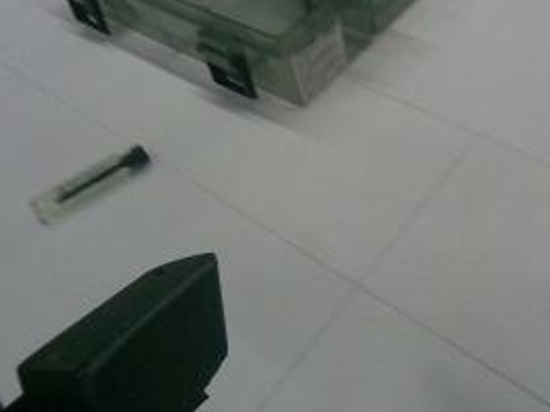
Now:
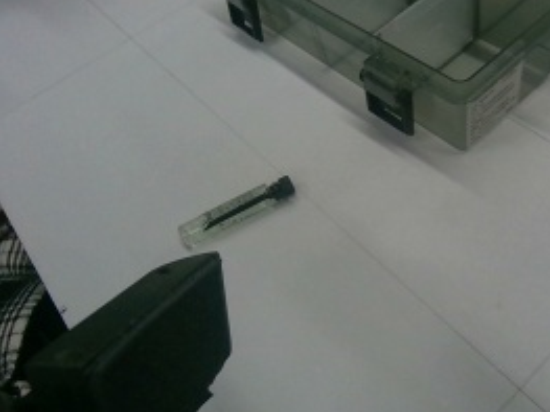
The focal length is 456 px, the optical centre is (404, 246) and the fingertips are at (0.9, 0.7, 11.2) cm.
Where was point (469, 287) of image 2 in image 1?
[312, 214]
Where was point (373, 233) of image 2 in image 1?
[225, 184]
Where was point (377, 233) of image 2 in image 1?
[229, 183]
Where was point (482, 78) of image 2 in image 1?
[298, 33]
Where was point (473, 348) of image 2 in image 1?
[317, 260]
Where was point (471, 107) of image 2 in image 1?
[296, 62]
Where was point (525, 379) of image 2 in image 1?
[362, 277]
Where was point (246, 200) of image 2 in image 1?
[99, 171]
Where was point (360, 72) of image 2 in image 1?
[197, 44]
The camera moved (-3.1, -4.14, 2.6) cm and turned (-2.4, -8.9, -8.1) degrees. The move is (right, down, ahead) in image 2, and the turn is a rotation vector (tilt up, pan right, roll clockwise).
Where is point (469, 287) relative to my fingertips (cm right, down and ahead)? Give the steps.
Same point in image 1: (312, 214)
Lens distortion: small
Corrected for the turn = (312, 214) rotated by (2.4, 8.9, 8.1) degrees = (390, 188)
Disparity in y = 188 - 287 = -99 px
Pixels from centre = 188 - 246 = -58 px
Depth = (focal length · move down - pixels from centre · move ahead) / disparity = (456 · (-4.14) - (-58) · 2.6) / (-99) = (-1887.84 - (-150.8)) / (-99) = -1737.04 / (-99) = 17.5 cm
Right of the camera = (x - centre x) · depth / focal length = (469 - 404) · 17.5 / 456 = 2.5 cm
Down from the camera = (y - centre y) · depth / focal length = (287 - 246) · 17.5 / 456 = 1.6 cm
Offset = (right, down, depth) - fingertips = (2.5, 1.6, 17.5) - (0.9, 0.7, 11.2) = (1.6, 0.9, 6.3) cm
Is that point where the fingertips would close? no
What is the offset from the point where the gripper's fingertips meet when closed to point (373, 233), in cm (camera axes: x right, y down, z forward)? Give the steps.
Same point in image 1: (225, 184)
Lens distortion: small
Corrected for the turn = (225, 184) rotated by (2.4, 8.9, 8.1) degrees = (313, 149)
Disparity in y = 149 - 233 = -84 px
Pixels from centre = 149 - 246 = -97 px
Depth = (focal length · move down - pixels from centre · move ahead) / disparity = (456 · (-4.14) - (-97) · 2.6) / (-84) = (-1887.84 - (-252.2)) / (-84) = -1635.64 / (-84) = 19.5 cm
Right of the camera = (x - centre x) · depth / focal length = (373 - 404) · 19.5 / 456 = -1.3 cm
Down from the camera = (y - centre y) · depth / focal length = (233 - 246) · 19.5 / 456 = -0.6 cm
Offset = (right, down, depth) - fingertips = (-1.3, -0.6, 19.5) - (0.9, 0.7, 11.2) = (-2.2, -1.3, 8.3) cm
Is that point where the fingertips would close? no
